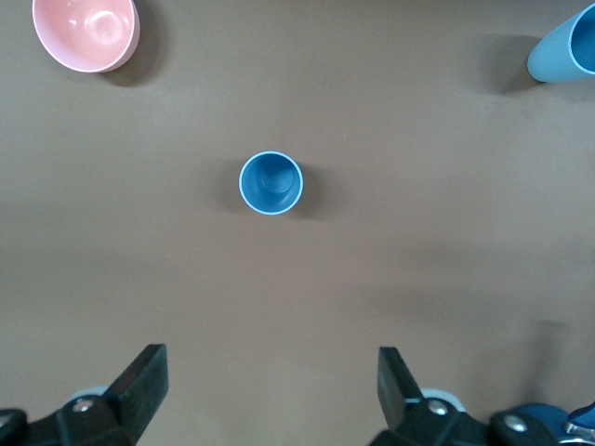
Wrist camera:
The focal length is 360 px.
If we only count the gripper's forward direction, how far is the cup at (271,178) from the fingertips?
Something like 0.396 m.
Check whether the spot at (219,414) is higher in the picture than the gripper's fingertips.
No.
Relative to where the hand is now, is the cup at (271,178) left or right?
Hmm, left.
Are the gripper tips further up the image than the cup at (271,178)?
No.
